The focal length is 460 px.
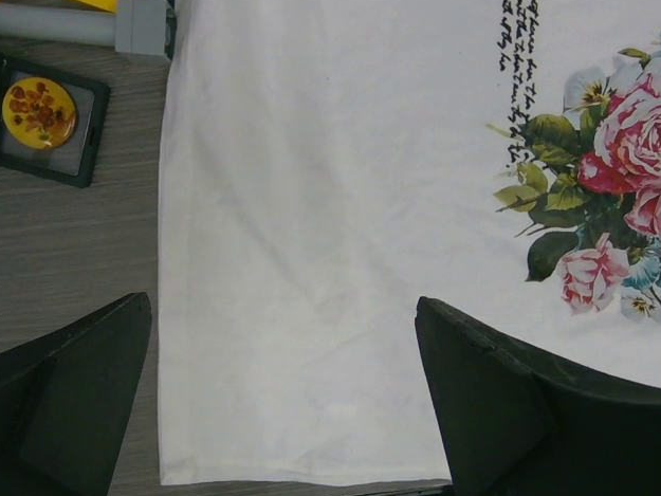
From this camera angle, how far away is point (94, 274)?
306mm

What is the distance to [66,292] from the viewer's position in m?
0.306

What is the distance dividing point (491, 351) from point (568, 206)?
270 mm

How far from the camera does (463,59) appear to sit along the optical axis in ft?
1.011

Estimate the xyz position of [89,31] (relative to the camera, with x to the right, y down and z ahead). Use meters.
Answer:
(-0.146, -0.131, 0.262)

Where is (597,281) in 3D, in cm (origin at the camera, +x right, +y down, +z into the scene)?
(19.0, 2.4, 34.4)

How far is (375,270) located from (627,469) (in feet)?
0.866

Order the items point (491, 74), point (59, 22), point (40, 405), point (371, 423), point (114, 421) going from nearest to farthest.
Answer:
point (40, 405), point (114, 421), point (59, 22), point (491, 74), point (371, 423)

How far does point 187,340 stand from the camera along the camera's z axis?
1.051ft

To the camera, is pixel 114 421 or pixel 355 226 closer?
pixel 114 421

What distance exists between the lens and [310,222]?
31.5 cm

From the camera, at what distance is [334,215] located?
31.6cm

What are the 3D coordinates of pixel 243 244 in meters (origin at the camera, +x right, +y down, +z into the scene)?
(-0.061, -0.002, 0.314)

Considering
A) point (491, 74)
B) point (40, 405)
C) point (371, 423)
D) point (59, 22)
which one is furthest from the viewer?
point (371, 423)

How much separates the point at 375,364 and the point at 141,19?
0.273m

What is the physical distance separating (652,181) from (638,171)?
1.2cm

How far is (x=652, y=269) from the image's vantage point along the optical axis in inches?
13.61

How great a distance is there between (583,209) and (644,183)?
47mm

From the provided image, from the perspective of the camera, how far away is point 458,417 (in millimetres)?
116

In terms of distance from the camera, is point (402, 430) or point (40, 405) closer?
point (40, 405)

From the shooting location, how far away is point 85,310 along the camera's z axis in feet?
1.016

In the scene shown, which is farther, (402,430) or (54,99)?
(402,430)

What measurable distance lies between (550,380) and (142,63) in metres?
0.294
